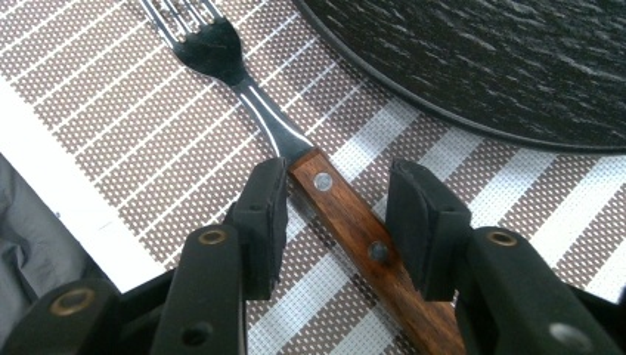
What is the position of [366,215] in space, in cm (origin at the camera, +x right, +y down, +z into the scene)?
(1.5, 1.1, 9.0)

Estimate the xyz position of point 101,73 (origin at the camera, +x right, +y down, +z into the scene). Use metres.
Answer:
(-0.079, -0.039, 0.119)

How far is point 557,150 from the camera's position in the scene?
0.309 feet

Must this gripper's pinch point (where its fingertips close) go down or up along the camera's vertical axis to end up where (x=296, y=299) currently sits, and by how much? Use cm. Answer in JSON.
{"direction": "down", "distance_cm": 3.4}

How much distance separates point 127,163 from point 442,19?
121 mm

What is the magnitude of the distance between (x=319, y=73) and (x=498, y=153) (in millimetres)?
72

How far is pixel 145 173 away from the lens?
4.42 inches

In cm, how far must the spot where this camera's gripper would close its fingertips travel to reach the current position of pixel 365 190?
1.0

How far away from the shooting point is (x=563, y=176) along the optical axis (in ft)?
0.38

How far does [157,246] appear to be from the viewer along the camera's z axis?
0.11 m

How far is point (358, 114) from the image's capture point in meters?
0.12

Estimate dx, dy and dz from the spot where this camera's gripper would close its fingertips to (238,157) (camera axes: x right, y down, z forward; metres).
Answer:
(-0.035, -0.014, 0.002)

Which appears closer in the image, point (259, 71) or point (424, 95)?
point (424, 95)

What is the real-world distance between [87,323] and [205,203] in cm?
6.2

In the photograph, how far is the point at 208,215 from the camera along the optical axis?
0.362 feet

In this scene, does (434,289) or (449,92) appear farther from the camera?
(449,92)

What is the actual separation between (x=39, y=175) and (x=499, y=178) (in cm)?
16.3

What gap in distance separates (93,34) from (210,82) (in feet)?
0.16

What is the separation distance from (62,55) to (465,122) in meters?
0.14

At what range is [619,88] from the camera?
0.10 metres

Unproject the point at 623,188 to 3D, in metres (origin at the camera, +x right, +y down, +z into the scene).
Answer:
(0.113, 0.004, 0.116)

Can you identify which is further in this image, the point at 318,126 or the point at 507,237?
the point at 318,126

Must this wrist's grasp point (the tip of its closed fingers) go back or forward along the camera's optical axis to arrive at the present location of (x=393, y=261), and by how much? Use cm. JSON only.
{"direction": "back", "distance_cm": 2.5}

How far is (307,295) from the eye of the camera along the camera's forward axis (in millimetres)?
106

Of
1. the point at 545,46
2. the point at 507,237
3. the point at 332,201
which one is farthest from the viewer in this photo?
the point at 545,46

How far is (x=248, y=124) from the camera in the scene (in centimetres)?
11.6

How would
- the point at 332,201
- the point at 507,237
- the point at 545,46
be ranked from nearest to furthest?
the point at 507,237 < the point at 332,201 < the point at 545,46
